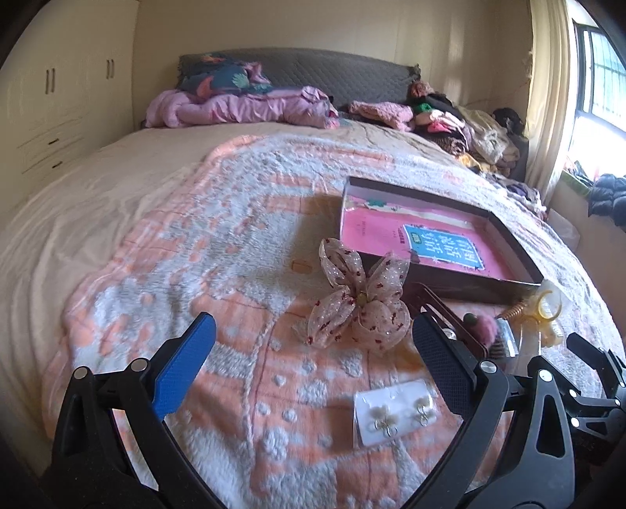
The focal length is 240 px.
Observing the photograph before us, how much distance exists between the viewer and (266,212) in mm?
337

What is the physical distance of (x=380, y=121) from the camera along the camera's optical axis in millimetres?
1517

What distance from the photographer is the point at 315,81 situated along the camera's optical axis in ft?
5.344

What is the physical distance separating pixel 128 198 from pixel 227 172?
219 millimetres

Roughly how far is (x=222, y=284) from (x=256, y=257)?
54 mm

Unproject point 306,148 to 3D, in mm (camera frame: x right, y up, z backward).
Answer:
(-16, 292, -659)

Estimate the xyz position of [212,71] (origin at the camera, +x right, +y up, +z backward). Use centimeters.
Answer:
(-57.9, 103.4, -103.2)

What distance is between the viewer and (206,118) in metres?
1.091

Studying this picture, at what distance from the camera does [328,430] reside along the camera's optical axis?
4.99 inches

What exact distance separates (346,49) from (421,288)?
230.4 centimetres

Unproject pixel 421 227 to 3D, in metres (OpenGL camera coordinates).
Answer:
(0.172, 0.034, -0.351)

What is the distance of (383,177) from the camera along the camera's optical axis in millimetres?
530

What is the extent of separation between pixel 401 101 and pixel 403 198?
71.09 inches

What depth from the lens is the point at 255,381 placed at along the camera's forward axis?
148 mm

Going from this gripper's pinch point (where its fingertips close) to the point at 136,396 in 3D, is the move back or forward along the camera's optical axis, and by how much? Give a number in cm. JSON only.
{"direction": "back", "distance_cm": 8.5}

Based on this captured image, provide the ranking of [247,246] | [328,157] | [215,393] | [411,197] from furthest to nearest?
[328,157]
[411,197]
[247,246]
[215,393]

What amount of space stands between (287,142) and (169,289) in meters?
0.623

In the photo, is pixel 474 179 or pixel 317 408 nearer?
pixel 317 408

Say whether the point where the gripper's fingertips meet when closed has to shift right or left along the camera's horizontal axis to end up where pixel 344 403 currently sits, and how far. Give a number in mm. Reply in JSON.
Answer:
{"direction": "right", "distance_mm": 23}

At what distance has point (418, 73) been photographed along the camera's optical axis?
153.9 cm

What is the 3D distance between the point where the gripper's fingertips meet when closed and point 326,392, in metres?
0.070

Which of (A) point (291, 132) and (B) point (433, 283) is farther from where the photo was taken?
(A) point (291, 132)

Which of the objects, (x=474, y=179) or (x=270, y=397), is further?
(x=474, y=179)

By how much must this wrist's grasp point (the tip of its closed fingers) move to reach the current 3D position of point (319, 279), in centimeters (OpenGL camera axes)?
(0.8, 0.5, -10.9)

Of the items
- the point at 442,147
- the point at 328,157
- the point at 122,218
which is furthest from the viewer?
the point at 442,147

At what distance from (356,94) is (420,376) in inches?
81.06

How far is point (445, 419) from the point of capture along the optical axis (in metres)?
0.129
